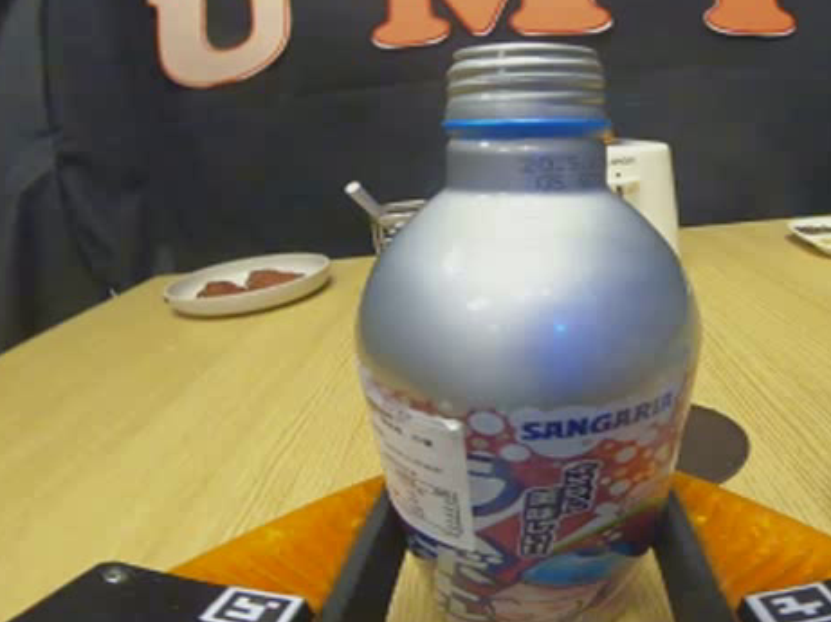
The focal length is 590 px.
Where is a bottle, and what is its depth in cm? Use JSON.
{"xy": [527, 361], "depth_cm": 8.6}
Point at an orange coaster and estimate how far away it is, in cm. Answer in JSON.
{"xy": [785, 541], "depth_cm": 9.5}
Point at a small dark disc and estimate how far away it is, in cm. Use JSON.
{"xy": [716, 444], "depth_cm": 23.7}
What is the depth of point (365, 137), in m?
0.749
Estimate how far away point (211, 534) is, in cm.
20.1
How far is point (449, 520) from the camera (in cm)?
10.3
